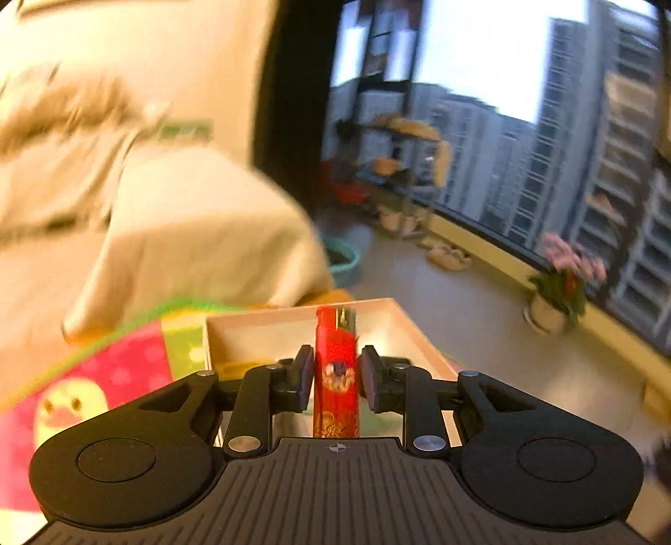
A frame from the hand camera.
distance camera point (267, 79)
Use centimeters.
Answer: Maybe 57.8 centimeters.
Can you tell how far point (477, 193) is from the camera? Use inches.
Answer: I'd estimate 88.5 inches.
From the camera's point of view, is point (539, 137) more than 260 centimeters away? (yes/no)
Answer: no
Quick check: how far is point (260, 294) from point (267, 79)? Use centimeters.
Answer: It comes to 49.0 centimeters.
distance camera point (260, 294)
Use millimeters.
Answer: Point (260, 294) sits about 412 millimeters away.
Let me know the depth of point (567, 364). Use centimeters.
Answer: The depth is 124.9 centimeters.
